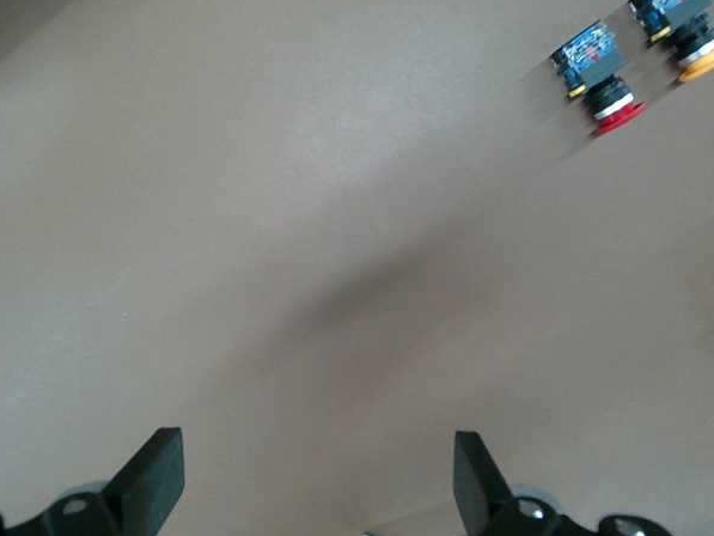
Estimate depth: the red-capped button at (600,89). (in millimeters) No need to be exact. 365 mm.
Determine whether the point at (19,62) is positioned at a distance of less than 600 mm from the camera. Return a boolean. True
What's the z-distance of the point at (348,121) from the camera? (in millimeters) No need to be exact. 398 mm.
Compute the depth of the point at (213,141) in camera coordinates. (in millimeters) No need to be exact. 406 mm.
How far is the point at (96,236) from me, looking through this camera? (in millimeters) No need to be exact. 427 mm.
Work out how far the point at (623,467) is from the camera's viewpoint. (in millimeters) No need to be exact. 456 mm.
Could you work out the distance between the red-capped button at (600,89) and the point at (86,221)? (in millimeters) No need to be exact. 457 mm.
